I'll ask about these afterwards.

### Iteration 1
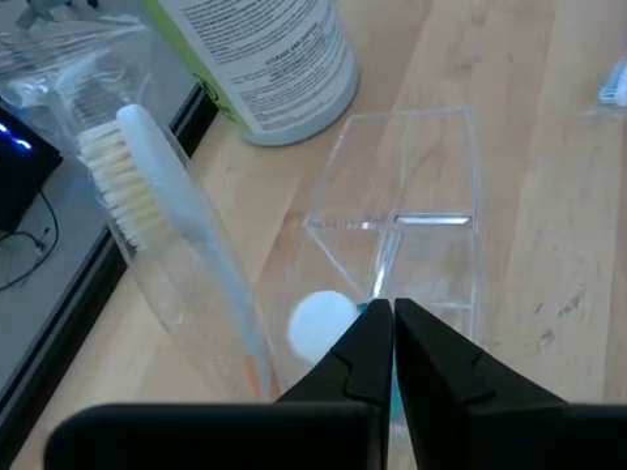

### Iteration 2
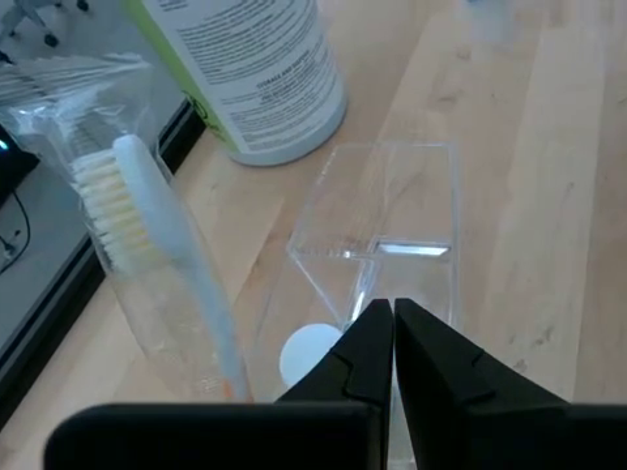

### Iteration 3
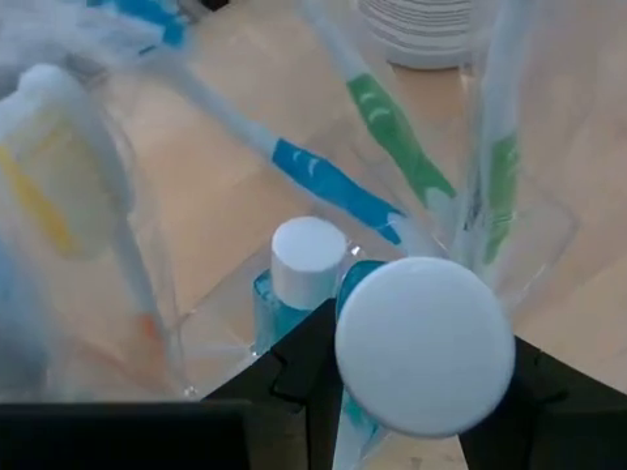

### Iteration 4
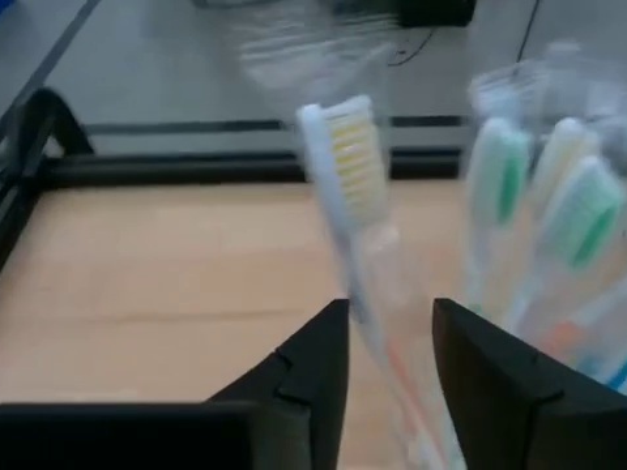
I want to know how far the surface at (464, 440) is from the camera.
Its depth is about 8.2 centimeters.
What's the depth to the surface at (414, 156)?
The surface at (414, 156) sits about 33.6 centimeters away.
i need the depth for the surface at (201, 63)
Looks like 201.9 centimeters.
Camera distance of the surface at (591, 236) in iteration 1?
About 19.7 centimeters.
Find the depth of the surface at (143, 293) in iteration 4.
Roughly 29.1 centimeters.
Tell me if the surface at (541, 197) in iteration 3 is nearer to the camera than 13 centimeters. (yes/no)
no
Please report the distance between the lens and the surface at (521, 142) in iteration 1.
The depth is 23.9 centimeters.
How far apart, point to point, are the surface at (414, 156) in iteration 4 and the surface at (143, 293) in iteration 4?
approx 22.4 centimeters
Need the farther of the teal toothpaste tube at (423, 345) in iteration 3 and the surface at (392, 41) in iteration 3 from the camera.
Probably the surface at (392, 41) in iteration 3.
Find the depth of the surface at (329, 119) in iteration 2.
It's 30.5 centimeters away.
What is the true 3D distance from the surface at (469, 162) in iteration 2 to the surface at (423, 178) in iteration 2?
That's roughly 3.1 centimeters.
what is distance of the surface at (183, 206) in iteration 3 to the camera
That's 23.7 centimeters.
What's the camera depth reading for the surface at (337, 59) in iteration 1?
Close to 28.5 centimeters.
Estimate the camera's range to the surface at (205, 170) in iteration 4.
34.4 centimeters, roughly.
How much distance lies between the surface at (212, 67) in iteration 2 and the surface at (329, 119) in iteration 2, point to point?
My estimate is 9.0 centimeters.
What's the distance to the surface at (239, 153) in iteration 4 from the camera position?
I'd estimate 34.7 centimeters.
